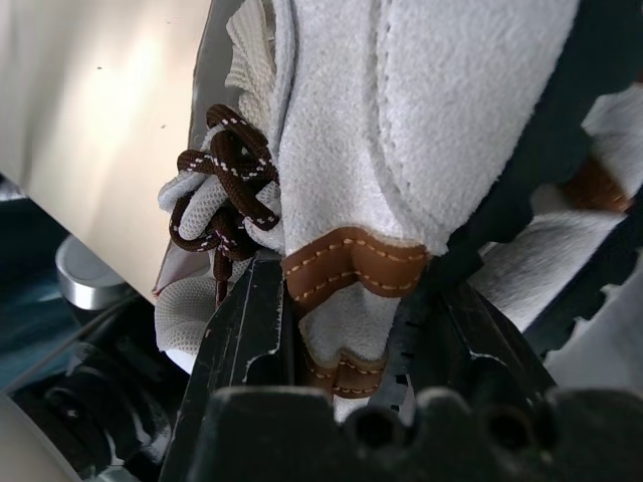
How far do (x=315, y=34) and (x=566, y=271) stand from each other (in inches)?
2.91

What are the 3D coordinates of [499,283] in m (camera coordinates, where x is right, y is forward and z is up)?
(0.042, 0.092, -0.010)

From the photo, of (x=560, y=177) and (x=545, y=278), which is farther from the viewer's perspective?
(x=545, y=278)

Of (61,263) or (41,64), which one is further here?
(61,263)

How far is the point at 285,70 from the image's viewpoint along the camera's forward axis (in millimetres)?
63

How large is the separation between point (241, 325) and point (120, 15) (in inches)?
7.93

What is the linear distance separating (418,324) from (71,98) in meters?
0.24

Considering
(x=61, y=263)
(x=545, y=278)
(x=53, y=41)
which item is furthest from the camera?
(x=61, y=263)

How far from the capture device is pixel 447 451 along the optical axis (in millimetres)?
53

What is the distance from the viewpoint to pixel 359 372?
8.3cm

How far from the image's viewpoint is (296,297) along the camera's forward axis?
0.237 feet

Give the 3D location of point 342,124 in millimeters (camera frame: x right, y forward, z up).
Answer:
(4, 61, 18)

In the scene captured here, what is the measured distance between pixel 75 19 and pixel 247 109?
7.40 inches

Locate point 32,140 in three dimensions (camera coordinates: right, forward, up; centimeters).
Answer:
(-18.2, 25.1, 6.4)

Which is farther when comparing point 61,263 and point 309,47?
point 61,263

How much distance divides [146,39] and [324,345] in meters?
0.19

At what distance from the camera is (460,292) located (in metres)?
0.08

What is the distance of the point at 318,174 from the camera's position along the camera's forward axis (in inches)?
2.54

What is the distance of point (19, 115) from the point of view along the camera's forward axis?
25.2 centimetres

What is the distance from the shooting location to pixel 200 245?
9.7 centimetres

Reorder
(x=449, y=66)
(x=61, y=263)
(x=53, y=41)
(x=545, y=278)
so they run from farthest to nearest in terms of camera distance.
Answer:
(x=61, y=263)
(x=53, y=41)
(x=545, y=278)
(x=449, y=66)

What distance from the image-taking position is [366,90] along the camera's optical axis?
0.06 meters

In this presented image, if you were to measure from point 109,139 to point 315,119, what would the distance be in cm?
20.1
